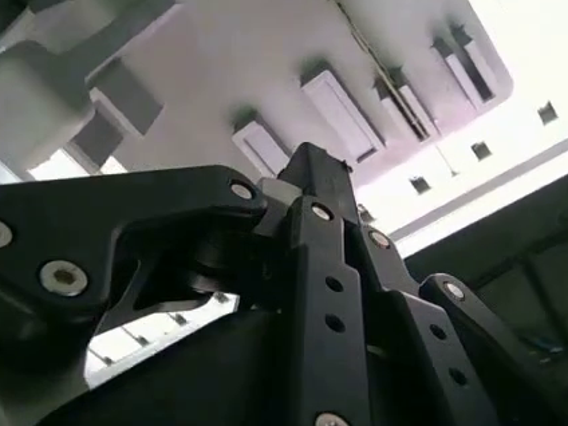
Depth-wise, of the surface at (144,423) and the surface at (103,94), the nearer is the surface at (144,423).
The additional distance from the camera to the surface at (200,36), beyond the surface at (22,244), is 20 cm.
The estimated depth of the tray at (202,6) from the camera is 26 cm.
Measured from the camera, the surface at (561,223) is 126 cm away.
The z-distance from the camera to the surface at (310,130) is 30 cm.
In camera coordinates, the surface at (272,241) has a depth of 11 cm.
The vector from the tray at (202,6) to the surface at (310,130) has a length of 9 cm.
